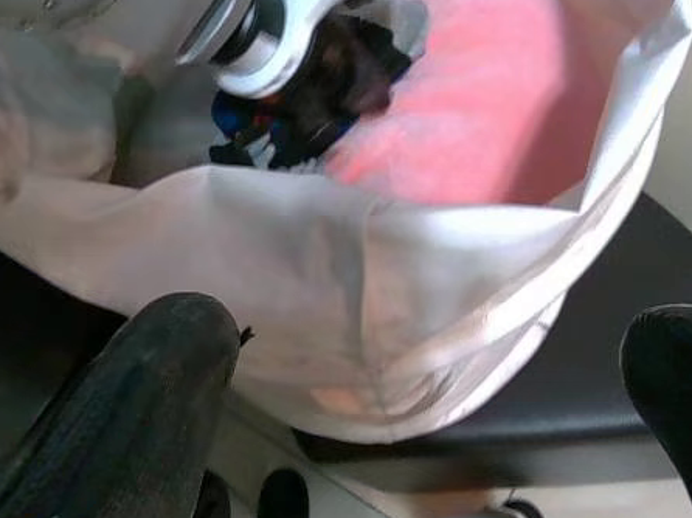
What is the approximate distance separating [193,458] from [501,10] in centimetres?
39.9

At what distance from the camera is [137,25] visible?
0.789 feet

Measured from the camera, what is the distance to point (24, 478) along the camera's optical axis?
0.198 ft

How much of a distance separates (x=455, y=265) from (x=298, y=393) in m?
0.16

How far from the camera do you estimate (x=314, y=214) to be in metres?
0.26

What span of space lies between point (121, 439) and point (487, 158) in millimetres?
345

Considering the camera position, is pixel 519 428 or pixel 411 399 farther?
pixel 519 428

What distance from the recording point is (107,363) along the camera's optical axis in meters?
0.07

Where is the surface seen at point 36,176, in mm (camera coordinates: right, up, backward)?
(-137, 37, -286)

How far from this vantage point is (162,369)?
3.00 inches

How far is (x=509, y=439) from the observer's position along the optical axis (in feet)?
1.74

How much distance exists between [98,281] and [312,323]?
0.10 metres

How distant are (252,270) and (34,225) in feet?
0.31

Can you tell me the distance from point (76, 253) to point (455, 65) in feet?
0.84

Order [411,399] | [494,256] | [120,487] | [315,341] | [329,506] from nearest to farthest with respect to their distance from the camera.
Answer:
[120,487]
[494,256]
[315,341]
[411,399]
[329,506]

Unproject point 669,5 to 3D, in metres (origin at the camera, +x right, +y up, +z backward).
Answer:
(0.134, 0.105, -0.253)

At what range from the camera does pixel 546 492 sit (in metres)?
0.71

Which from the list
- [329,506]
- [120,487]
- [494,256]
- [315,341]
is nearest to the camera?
[120,487]

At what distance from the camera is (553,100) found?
390 millimetres

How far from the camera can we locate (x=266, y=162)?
0.37 meters

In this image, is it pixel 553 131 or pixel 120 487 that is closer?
pixel 120 487

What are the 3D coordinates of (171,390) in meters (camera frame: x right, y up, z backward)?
(-0.021, -0.016, -0.077)

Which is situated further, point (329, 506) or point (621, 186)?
point (329, 506)
